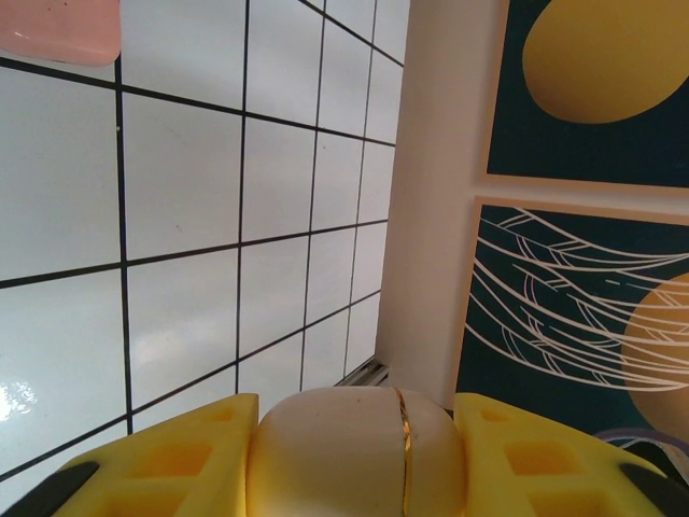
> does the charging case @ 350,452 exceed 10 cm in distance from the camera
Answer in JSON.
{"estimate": false}
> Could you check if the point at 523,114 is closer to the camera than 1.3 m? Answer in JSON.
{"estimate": true}
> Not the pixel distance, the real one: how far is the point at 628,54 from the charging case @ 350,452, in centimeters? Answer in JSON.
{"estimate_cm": 59.9}
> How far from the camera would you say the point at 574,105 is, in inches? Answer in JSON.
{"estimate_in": 20.6}
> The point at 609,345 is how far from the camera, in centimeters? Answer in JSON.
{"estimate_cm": 54.1}
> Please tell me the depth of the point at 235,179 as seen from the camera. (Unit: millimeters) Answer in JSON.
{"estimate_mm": 322}
